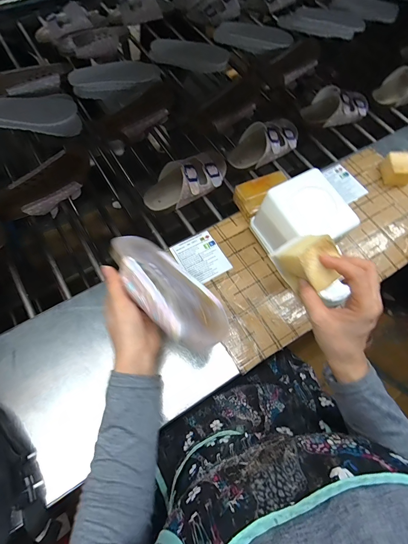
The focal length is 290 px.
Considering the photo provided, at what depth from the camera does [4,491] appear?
0.333 metres

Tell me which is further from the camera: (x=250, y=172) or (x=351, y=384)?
(x=250, y=172)

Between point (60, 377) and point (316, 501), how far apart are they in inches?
13.84

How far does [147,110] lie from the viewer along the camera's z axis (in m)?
0.667

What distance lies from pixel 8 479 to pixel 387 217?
70.2cm

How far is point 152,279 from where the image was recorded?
354 millimetres

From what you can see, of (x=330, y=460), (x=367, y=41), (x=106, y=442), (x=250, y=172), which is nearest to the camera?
(x=330, y=460)

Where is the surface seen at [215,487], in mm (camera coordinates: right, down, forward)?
(9, 171, 233)

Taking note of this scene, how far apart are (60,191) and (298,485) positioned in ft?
1.933

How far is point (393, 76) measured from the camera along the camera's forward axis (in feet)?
2.490

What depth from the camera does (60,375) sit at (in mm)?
414

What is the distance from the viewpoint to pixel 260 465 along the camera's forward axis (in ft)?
0.748

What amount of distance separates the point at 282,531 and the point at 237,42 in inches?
41.81

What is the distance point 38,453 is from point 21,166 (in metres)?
0.604

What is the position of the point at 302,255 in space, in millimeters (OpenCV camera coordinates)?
(106, -17, 317)

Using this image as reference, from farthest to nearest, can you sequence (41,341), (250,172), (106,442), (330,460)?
(250,172)
(41,341)
(106,442)
(330,460)

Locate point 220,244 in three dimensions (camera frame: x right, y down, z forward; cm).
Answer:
(2.8, -4.9, 50.8)

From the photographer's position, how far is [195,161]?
1.979 feet

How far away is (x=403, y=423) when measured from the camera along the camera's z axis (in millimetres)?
334

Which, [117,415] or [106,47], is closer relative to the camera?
[117,415]

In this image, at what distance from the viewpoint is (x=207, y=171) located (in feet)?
1.954

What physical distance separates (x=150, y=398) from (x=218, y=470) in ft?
0.363

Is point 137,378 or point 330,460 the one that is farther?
point 137,378
